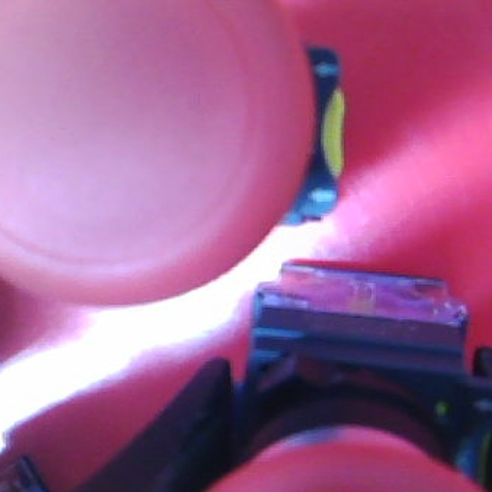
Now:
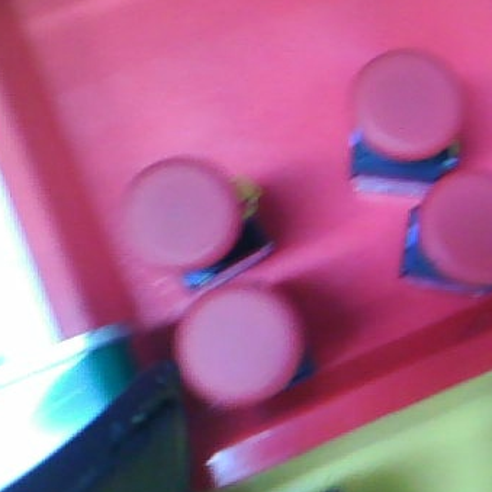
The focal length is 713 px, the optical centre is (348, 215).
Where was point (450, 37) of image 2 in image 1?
out of view
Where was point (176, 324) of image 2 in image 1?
out of view
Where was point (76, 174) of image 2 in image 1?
out of view
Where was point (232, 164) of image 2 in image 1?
out of view
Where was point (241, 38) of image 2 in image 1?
out of view
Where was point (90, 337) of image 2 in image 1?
out of view
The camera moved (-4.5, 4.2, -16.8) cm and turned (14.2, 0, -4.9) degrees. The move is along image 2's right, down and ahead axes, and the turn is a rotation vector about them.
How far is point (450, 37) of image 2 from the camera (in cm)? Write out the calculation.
In image 1: out of view, so can't triangulate
Depth ≈ 32.1 cm
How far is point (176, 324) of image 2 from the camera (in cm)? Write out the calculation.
In image 1: out of view, so can't triangulate
Depth ≈ 29.4 cm
